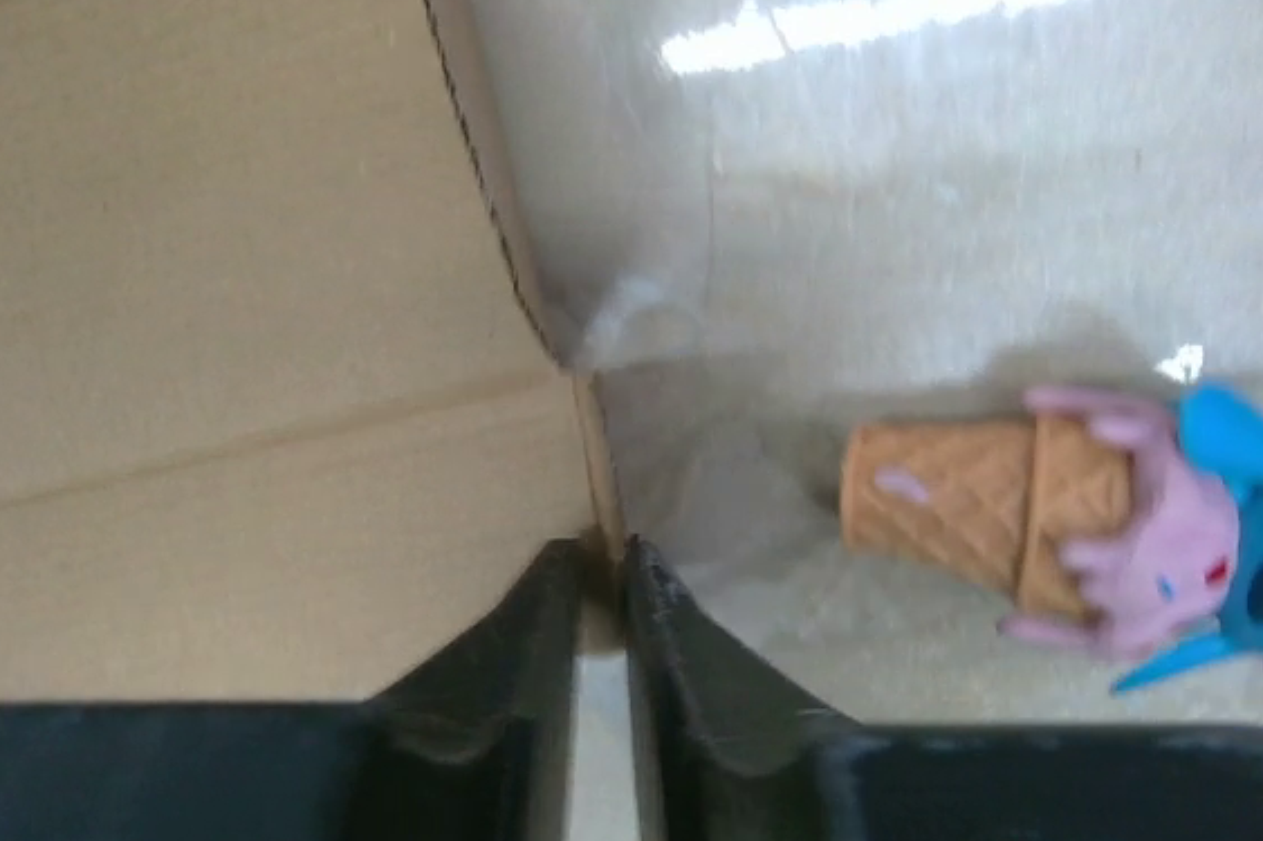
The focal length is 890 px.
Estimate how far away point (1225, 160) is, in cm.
12.8
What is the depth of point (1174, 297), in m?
0.14
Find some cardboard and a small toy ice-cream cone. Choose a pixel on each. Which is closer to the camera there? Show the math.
Cardboard: pixel (225, 422), depth ≈ 16.9 cm
Small toy ice-cream cone: pixel (983, 496), depth ≈ 12.5 cm
Compare the depths: 12.5 < 16.9
Answer: small toy ice-cream cone
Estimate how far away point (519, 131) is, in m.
0.15
